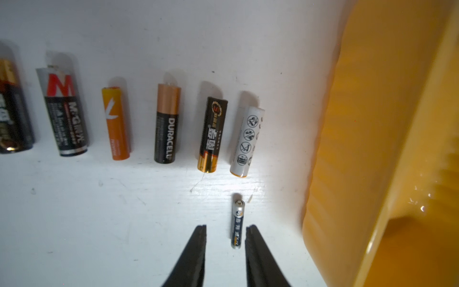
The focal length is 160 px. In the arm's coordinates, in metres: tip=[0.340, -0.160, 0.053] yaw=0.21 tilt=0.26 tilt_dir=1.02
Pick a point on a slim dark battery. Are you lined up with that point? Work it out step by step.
Slim dark battery: pixel (215, 109)
Where the gripper would land: (219, 191)
Offset right in the picture: about -0.003 m
Offset up in the picture: about 0.065 m
Picture right, in the arm's axes = (cos(yaw), sin(yaw)) = (cos(0.21), sin(0.21)) = (0.978, 0.208)
Picture up, in the arm's axes = (-sin(yaw), cos(yaw)) = (-0.208, 0.978)
Move = offset right * picture right + offset up * picture up = -0.003 * (0.978, 0.208) + 0.065 * (-0.208, 0.978) = (-0.016, 0.063) m
Goal = tip + move = (0.340, -0.160) + (-0.016, 0.063) = (0.324, -0.097) m
Length of the move = sqrt((-0.016)^2 + 0.063^2) = 0.065 m
Lined up (within 0.02 m)? 0.065 >= 0.02, so no
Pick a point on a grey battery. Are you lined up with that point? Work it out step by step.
Grey battery: pixel (239, 204)
Where the gripper would land: (219, 191)
Offset right in the picture: about 0.015 m
Offset up in the picture: about -0.009 m
Picture right, in the arm's axes = (cos(yaw), sin(yaw)) = (cos(0.21), sin(0.21)) = (0.978, 0.208)
Picture up, in the arm's axes = (-sin(yaw), cos(yaw)) = (-0.208, 0.978)
Move = offset right * picture right + offset up * picture up = 0.015 * (0.978, 0.208) + (-0.009) * (-0.208, 0.978) = (0.017, -0.006) m
Goal = tip + move = (0.340, -0.160) + (0.017, -0.006) = (0.357, -0.166) m
Length of the move = sqrt(0.017^2 + (-0.006)^2) = 0.018 m
Lined up (within 0.02 m)? 0.018 < 0.02, so yes
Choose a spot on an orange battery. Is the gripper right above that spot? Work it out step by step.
Orange battery: pixel (110, 93)
Where the gripper would land: (219, 191)
Offset right in the picture: about -0.064 m
Offset up in the picture: about 0.074 m
Picture right, in the arm's axes = (cos(yaw), sin(yaw)) = (cos(0.21), sin(0.21)) = (0.978, 0.208)
Picture up, in the arm's axes = (-sin(yaw), cos(yaw)) = (-0.208, 0.978)
Move = offset right * picture right + offset up * picture up = -0.064 * (0.978, 0.208) + 0.074 * (-0.208, 0.978) = (-0.078, 0.059) m
Goal = tip + move = (0.340, -0.160) + (-0.078, 0.059) = (0.262, -0.101) m
Length of the move = sqrt((-0.078)^2 + 0.059^2) = 0.098 m
Lined up (within 0.02 m)? 0.098 >= 0.02, so no
